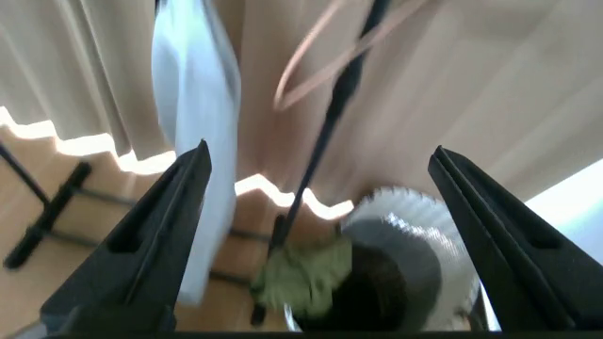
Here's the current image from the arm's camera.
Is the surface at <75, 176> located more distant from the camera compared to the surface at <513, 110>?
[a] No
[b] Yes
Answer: [b] Yes
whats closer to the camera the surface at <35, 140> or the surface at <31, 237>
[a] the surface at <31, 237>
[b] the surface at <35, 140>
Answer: [a] the surface at <31, 237>
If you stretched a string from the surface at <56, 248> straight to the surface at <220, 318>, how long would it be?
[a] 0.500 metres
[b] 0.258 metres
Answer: [a] 0.500 metres
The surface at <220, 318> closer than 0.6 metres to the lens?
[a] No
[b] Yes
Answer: [a] No
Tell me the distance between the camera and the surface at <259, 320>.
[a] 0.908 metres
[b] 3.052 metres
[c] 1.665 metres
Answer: [a] 0.908 metres
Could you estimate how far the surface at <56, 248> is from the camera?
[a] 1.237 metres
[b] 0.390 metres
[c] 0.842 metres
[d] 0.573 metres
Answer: [c] 0.842 metres
